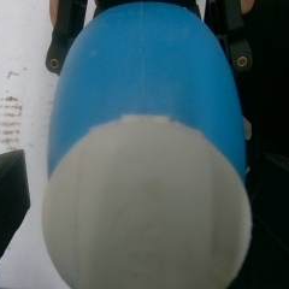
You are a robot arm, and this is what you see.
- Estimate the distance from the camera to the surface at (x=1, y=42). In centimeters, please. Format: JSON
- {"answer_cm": 32.9}
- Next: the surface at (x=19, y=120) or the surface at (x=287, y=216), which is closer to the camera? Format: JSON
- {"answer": "surface at (x=287, y=216)"}
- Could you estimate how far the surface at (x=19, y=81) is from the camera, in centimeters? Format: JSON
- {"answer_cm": 33.3}
